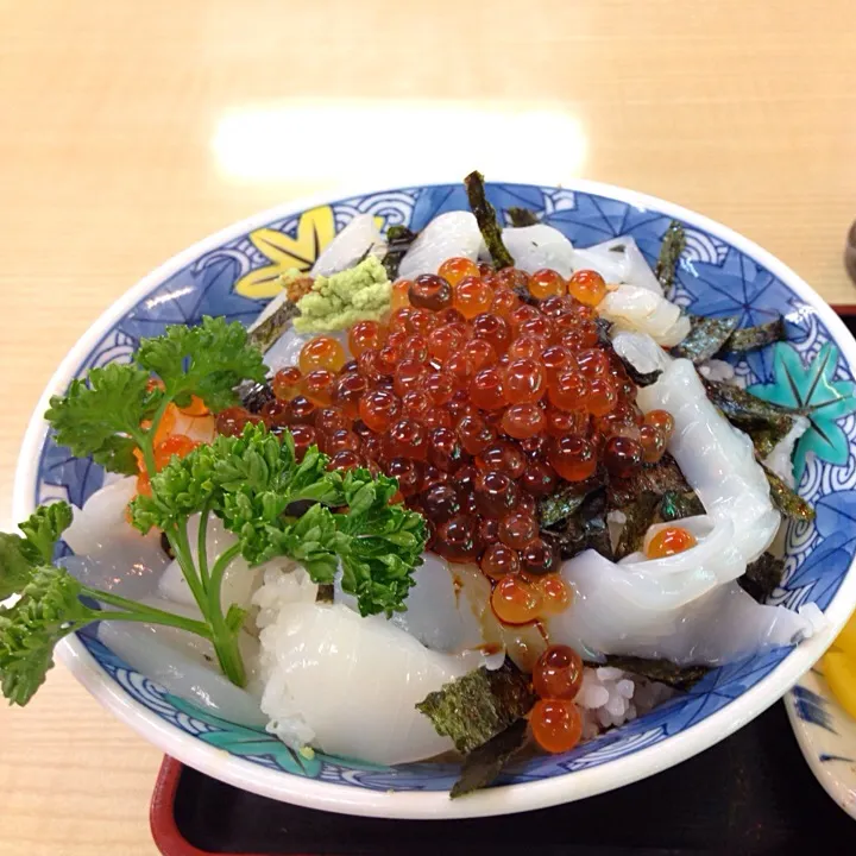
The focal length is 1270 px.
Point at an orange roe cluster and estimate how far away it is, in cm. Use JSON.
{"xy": [474, 411], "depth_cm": 26.7}
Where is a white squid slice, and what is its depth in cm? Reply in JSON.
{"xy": [694, 576], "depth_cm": 26.0}
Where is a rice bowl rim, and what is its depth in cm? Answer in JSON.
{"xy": [535, 788], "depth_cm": 23.8}
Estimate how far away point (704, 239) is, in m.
0.334
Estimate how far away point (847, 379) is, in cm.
29.7
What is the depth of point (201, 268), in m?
0.324
